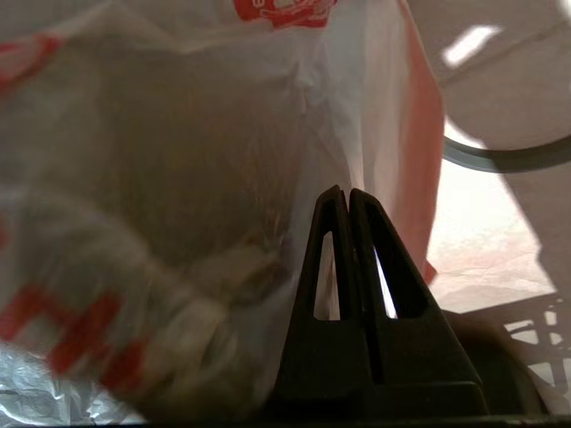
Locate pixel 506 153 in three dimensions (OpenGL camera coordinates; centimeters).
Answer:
(22.3, 6.2, -36.8)

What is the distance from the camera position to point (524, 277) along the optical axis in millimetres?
476

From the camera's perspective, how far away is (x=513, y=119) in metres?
0.345

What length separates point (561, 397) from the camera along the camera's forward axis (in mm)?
656

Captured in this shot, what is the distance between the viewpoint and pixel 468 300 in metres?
0.520

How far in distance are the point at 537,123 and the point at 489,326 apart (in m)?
0.334

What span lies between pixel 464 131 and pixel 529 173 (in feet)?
0.302

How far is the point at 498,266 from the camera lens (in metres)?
0.470

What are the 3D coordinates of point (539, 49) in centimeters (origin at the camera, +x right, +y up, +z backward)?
(21.4, 13.9, -30.3)

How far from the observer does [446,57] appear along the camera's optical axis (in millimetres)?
320

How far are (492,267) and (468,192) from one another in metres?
0.133

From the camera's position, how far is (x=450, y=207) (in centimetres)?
42.2

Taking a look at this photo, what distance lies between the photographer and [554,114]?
0.335 meters

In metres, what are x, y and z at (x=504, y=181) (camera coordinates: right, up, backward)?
(0.235, 0.035, -0.390)

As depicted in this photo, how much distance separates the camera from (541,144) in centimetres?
35.6

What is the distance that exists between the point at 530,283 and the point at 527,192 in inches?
6.24
